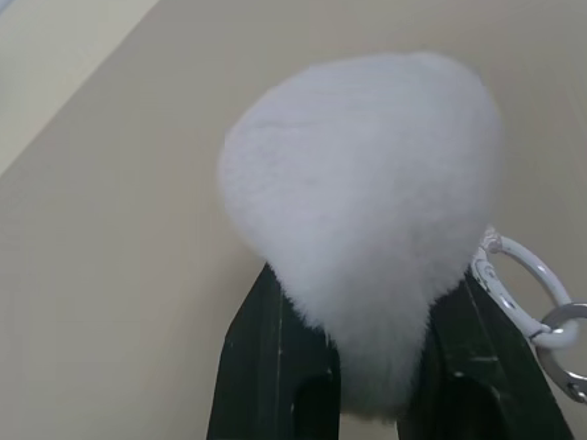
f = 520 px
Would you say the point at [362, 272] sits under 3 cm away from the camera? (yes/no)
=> no
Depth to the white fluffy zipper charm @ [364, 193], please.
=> The distance between the lens and the white fluffy zipper charm @ [364, 193] is 6.3 cm.
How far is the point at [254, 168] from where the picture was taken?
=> From where the picture was taken, the point at [254, 168] is about 7.2 cm away.
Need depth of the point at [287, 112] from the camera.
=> The point at [287, 112] has a depth from the camera of 7.2 cm.
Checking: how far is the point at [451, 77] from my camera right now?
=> The point at [451, 77] sits 7.5 cm from the camera.
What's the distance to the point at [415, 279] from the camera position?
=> The depth of the point at [415, 279] is 6.4 cm.
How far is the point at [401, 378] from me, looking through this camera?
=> The point at [401, 378] has a depth from the camera of 6.5 cm.
